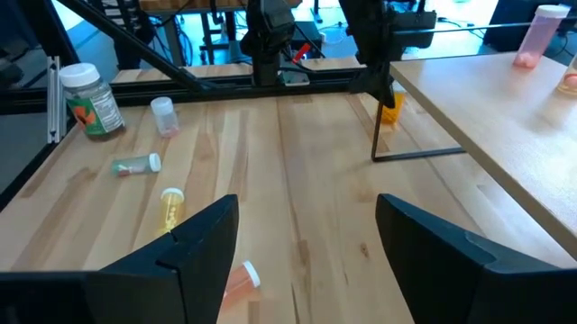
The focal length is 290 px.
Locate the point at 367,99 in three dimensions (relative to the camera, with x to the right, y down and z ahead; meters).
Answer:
(0.160, -0.117, 0.575)

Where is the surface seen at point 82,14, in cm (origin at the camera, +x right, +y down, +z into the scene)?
(-33.3, -23.5, 47.0)

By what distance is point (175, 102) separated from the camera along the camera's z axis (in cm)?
57.6

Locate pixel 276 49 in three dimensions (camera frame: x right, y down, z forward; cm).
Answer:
(-1.9, -20.4, 54.5)

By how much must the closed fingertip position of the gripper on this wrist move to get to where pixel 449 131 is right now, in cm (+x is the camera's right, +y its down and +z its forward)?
(13.1, -4.2, 14.3)

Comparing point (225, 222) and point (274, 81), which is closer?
point (225, 222)

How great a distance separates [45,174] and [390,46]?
528 mm

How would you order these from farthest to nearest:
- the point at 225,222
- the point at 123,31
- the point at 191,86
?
the point at 191,86 → the point at 123,31 → the point at 225,222

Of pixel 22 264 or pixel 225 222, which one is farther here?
pixel 22 264

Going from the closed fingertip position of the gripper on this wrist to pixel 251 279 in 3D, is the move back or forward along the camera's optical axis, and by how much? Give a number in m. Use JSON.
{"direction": "forward", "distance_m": 0.168}

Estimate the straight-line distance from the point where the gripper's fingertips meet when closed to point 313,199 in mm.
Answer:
269

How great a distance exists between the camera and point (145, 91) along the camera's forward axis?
588mm

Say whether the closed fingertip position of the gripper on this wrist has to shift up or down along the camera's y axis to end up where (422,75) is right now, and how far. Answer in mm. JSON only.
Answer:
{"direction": "up", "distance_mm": 111}

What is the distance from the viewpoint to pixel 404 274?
0.287ft

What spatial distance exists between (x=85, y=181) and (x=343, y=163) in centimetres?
36.9

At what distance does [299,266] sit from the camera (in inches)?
11.96

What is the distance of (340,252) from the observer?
12.43 inches

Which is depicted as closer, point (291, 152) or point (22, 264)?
point (22, 264)

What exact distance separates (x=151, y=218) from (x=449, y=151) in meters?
0.43

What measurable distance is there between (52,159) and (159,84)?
23.8 centimetres

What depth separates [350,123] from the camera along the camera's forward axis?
50.8 cm

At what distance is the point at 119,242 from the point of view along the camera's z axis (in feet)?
1.08

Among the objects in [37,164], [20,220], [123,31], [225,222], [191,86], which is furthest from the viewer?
[191,86]

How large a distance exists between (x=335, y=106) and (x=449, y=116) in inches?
12.19

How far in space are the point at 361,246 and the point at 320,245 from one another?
0.04 m

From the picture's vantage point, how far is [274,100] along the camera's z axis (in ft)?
1.90

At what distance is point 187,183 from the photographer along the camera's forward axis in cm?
40.4
